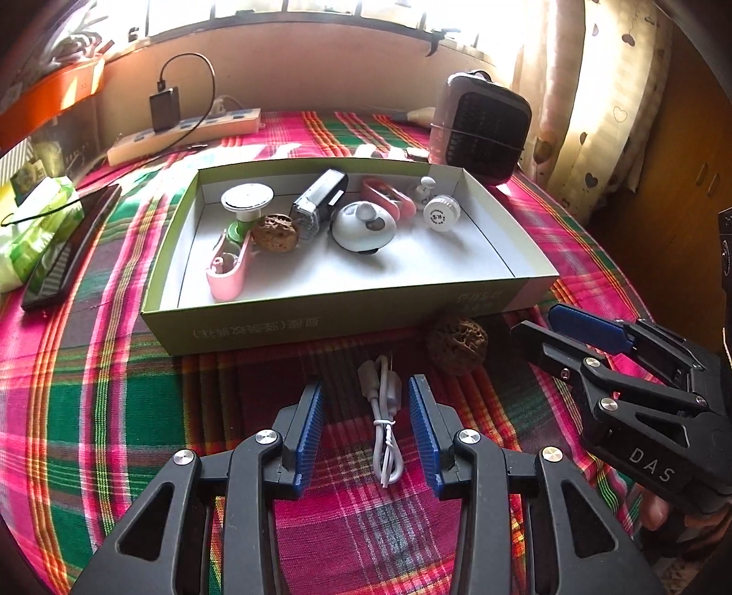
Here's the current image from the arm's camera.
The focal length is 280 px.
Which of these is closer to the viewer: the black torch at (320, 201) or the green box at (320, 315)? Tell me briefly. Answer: That would be the green box.
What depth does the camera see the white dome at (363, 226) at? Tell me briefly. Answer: About 17.5 centimetres.
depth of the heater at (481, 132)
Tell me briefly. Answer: Looks like 24.5 centimetres.
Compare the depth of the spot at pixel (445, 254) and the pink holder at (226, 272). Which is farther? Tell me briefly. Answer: The spot at pixel (445, 254) is deeper.
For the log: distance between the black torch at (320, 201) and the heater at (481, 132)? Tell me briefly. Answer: They're about 21.1 centimetres apart.
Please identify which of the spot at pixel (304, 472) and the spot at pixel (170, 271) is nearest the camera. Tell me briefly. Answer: The spot at pixel (304, 472) is nearer the lens.
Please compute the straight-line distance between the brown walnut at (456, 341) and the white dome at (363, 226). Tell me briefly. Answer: Roughly 9.4 centimetres in a straight line.
